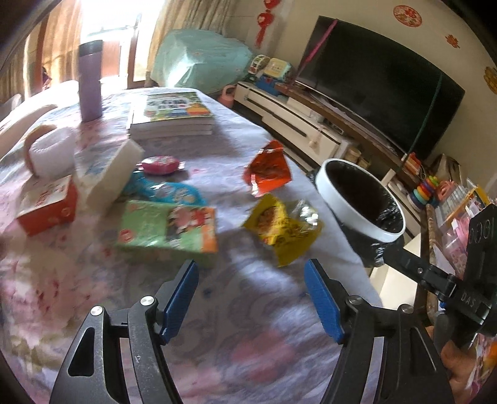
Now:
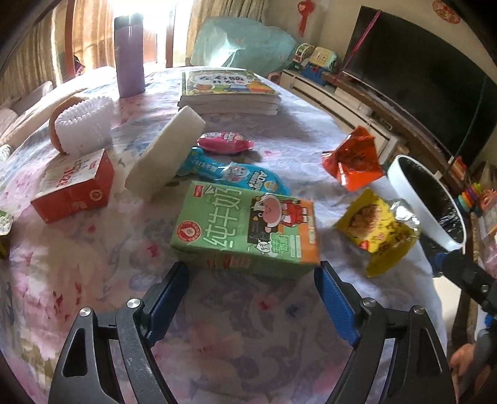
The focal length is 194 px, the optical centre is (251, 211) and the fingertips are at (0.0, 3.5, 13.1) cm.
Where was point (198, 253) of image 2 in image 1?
[133, 251]
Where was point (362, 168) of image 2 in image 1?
[272, 177]
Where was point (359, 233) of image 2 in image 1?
[263, 230]
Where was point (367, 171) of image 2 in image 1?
[277, 178]
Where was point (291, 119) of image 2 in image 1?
[224, 137]
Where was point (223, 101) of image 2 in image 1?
[164, 126]
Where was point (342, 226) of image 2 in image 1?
[249, 226]
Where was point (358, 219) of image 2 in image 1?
[262, 219]
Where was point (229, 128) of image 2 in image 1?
[167, 151]
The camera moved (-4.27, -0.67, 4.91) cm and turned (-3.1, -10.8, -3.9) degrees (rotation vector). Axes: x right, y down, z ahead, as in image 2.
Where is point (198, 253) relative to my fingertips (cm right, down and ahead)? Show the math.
In image 1: (133, 251)
Lens distortion: too large to triangulate
Depth by eye ≈ 10.8 cm
Right of the camera ≈ -3.1 cm
Down from the camera ≈ 2.5 cm
Offset = (right, down, depth) - fingertips = (-3.1, 2.5, 10.8) - (0.0, 3.5, 13.1) = (-3.1, -1.0, -2.3) cm
Would closing now pinch that exact spot? maybe
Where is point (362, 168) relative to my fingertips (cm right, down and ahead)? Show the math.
In image 1: (272, 177)
Lens distortion: too large to triangulate
Depth by eye ≈ 17.0 cm
Right of the camera ≈ 11.3 cm
Down from the camera ≈ -4.4 cm
Offset = (right, down, depth) - fingertips = (11.3, -4.4, 17.0) - (0.0, 3.5, 13.1) = (11.3, -7.9, 3.9) cm
Would closing now pinch that exact spot? no
